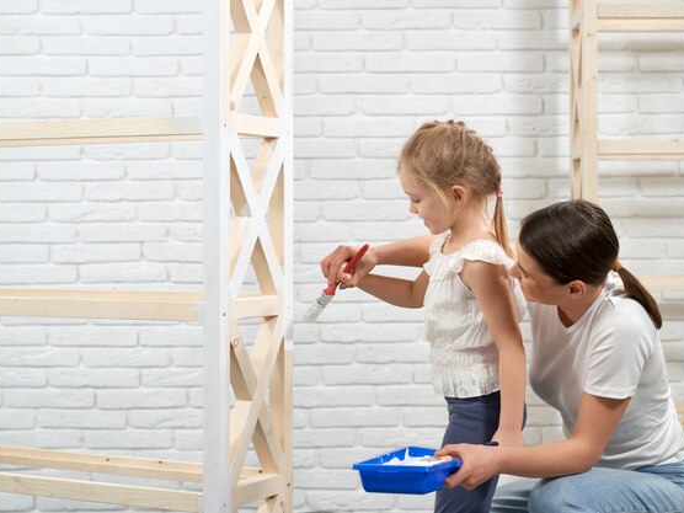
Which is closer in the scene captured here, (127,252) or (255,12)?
(255,12)

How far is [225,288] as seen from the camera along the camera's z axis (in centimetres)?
219

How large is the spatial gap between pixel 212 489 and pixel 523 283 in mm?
804

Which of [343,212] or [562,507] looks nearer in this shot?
[562,507]

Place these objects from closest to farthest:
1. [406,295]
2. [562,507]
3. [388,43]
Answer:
[562,507]
[406,295]
[388,43]

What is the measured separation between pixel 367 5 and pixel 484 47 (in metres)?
0.41

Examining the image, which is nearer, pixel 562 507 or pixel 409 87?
pixel 562 507

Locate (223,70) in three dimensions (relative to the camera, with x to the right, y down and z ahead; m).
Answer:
(-0.25, -0.40, 2.17)

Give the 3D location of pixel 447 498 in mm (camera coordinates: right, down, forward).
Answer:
(221, 509, 2124)

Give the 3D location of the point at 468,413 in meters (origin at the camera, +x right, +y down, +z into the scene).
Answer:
(0.27, 0.33, 2.15)

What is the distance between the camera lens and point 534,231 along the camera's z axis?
2.03 metres

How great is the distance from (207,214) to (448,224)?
0.52 metres

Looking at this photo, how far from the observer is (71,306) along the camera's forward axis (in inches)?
91.8

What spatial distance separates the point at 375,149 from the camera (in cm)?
337

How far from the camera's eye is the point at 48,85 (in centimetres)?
339

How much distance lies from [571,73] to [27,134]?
5.79 feet

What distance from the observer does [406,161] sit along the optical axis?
86.8 inches

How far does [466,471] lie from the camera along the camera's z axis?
6.08 feet

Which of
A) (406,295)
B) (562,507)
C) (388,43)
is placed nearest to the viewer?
(562,507)

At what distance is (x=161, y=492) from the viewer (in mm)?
2268

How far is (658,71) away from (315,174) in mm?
1190

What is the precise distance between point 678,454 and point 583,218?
569 millimetres

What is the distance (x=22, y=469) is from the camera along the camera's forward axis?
3469mm
